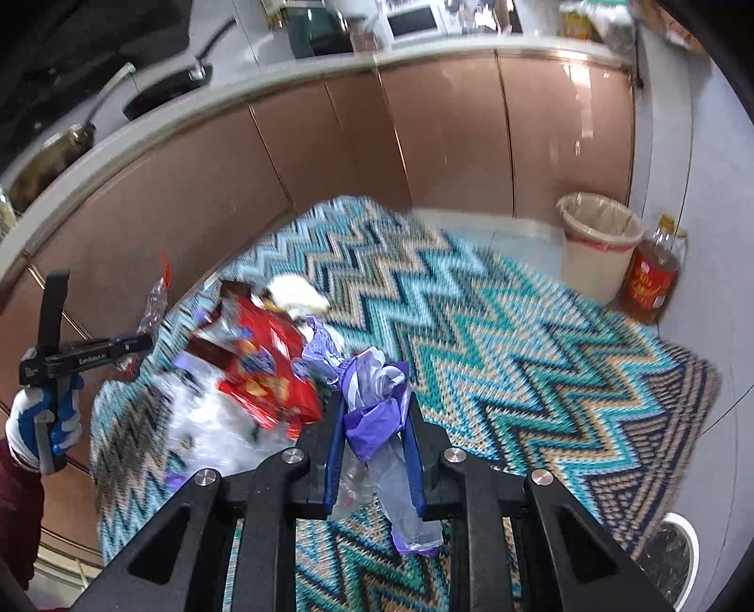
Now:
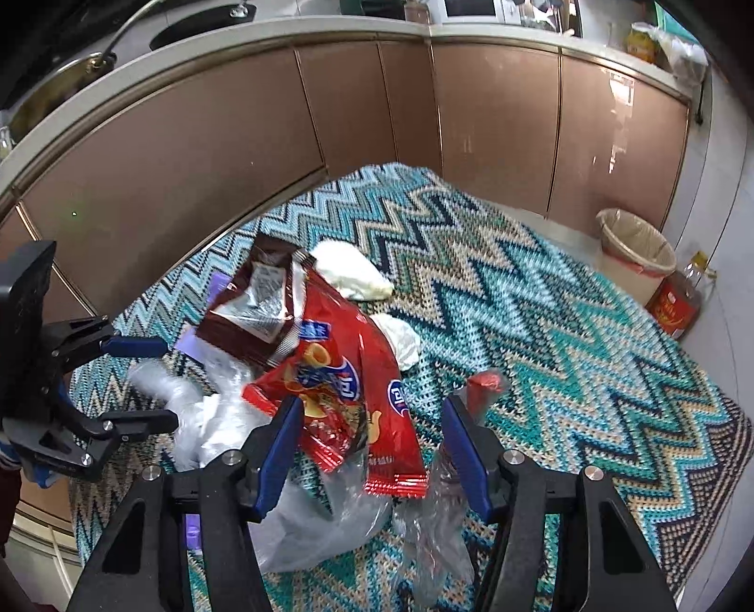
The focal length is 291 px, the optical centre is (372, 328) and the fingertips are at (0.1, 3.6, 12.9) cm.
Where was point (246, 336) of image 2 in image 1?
[219, 350]
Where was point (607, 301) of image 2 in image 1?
[512, 280]
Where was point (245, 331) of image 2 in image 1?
[218, 347]
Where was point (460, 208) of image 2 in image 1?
[387, 228]
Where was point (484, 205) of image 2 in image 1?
[410, 221]
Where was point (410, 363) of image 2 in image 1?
[333, 357]
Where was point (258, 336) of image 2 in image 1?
[227, 349]
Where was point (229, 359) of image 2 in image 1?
[211, 367]
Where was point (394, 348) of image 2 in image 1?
[323, 347]
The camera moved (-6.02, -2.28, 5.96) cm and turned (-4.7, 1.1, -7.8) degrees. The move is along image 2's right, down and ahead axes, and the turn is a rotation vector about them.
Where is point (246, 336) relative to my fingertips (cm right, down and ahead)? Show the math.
Same point in image 1: (219, 350)
Lens distortion: too large to triangulate
Estimated depth ~ 14.6 cm
Right of the camera ~ -6.8 cm
Down from the camera ~ 0.5 cm
From the fingertips = (right, down, depth) - fingertips = (-6.8, 0.5, 14.6) - (0.1, 3.6, 12.9) = (-6.9, -3.1, 1.7) cm
Would the fingertips close on that exact spot? no
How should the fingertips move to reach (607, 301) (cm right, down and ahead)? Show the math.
Same point in image 1: (512, 280)
Lens distortion: too large to triangulate
Estimated depth ~ 17.6 cm
Right of the camera ~ 18.9 cm
Down from the camera ~ -2.2 cm
From the fingertips = (right, down, depth) - fingertips = (18.9, -2.2, 17.6) - (0.1, 3.6, 12.9) = (18.8, -5.8, 4.7) cm
Would the fingertips close on that exact spot? no
